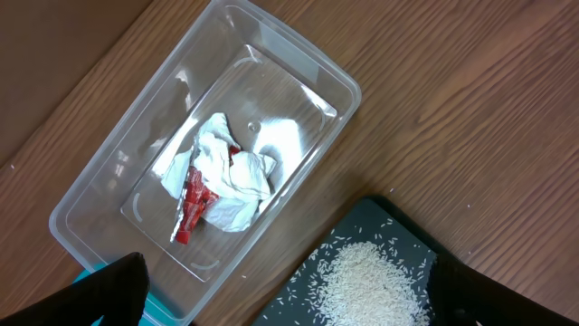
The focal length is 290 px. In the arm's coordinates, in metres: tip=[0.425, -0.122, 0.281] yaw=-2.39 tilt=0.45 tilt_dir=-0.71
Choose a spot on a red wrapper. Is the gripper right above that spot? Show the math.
Red wrapper: at (193, 199)
Where the gripper would land: (299, 193)
Offset right in the picture ≈ -0.130 m
Offset up in the picture ≈ -0.007 m
Picture right, in the arm's axes = (cos(yaw), sin(yaw)) = (cos(-2.39), sin(-2.39)) = (-0.731, -0.683)
Picture up, in the arm's axes = (-sin(yaw), cos(yaw)) = (0.683, -0.731)
Move = offset right * picture right + offset up * picture up = -0.130 * (-0.731, -0.683) + (-0.007) * (0.683, -0.731) = (0.090, 0.094) m
New position = tip + move = (0.425, -0.122) + (0.090, 0.094) = (0.515, -0.028) m
Length of the move = sqrt(0.090^2 + 0.094^2) = 0.130 m
Lined up (within 0.02 m)? 0.130 >= 0.02, so no
